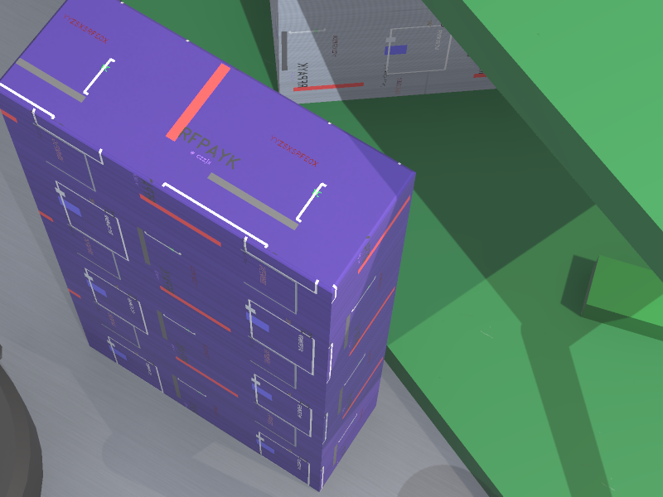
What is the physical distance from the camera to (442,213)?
1.780ft

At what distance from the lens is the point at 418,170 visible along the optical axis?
54.9 cm

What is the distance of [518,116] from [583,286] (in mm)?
70

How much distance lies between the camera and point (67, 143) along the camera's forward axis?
1.197ft

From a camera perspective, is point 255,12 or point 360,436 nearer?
point 360,436

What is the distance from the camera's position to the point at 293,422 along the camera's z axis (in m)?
0.459

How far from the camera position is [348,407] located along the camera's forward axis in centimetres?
47.0

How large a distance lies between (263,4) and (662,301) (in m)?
0.186

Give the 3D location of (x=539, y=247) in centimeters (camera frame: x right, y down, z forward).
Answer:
(7.4, 0.0, 53.8)

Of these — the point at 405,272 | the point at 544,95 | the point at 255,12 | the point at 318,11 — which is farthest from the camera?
the point at 255,12

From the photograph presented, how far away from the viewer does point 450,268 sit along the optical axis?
53.4 cm

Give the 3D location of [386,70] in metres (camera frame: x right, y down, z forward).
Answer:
(0.020, -0.063, 0.541)

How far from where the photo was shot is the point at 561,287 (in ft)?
1.747

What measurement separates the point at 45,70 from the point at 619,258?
0.812 feet

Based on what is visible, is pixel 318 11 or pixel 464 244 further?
pixel 464 244

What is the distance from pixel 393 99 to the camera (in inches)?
22.04

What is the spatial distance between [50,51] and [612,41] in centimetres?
13.8

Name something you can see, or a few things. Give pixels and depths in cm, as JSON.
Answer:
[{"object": "box", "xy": [211, 229], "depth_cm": 35.6}]
